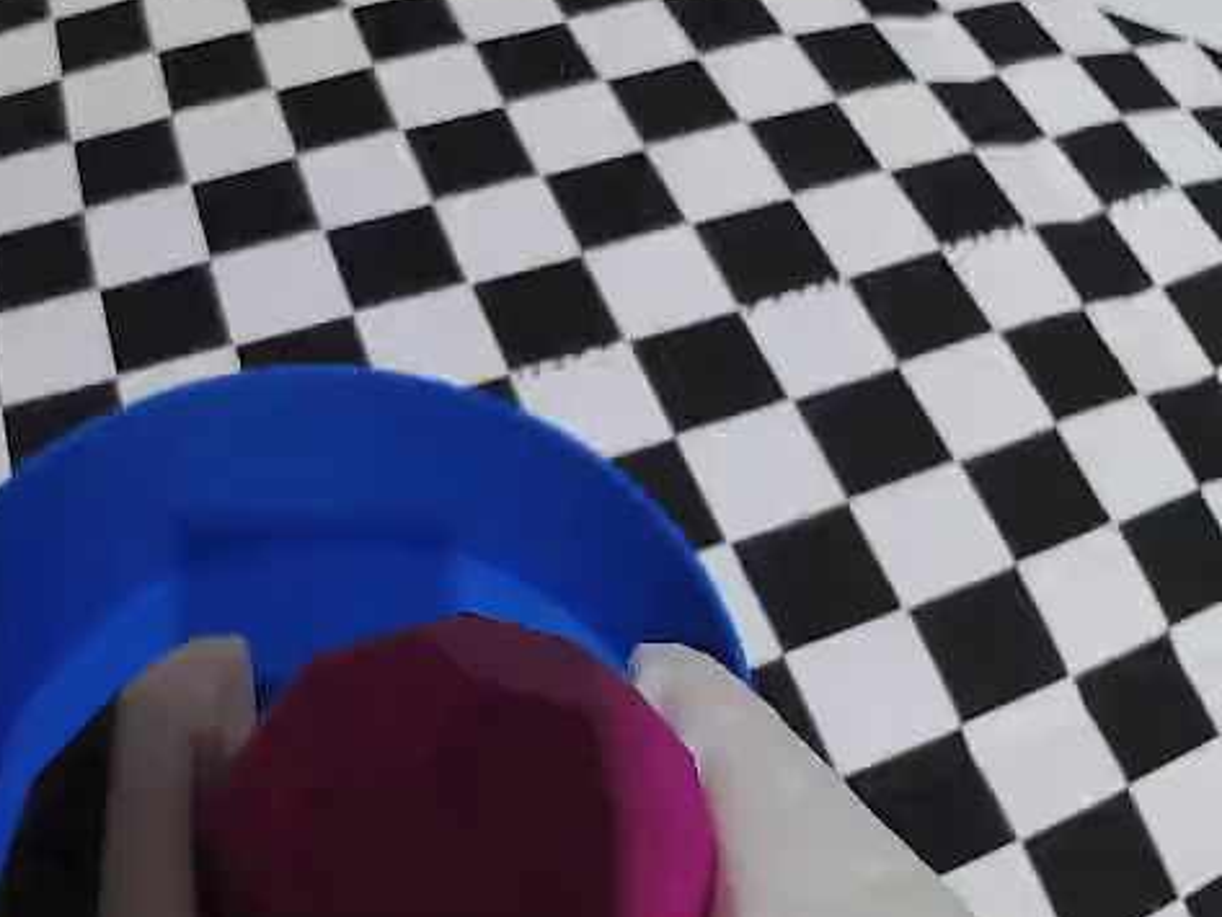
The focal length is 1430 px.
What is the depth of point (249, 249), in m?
0.247
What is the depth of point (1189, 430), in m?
0.222
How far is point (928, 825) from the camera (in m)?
0.187
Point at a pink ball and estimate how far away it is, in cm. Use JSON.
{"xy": [461, 845], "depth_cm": 8.2}
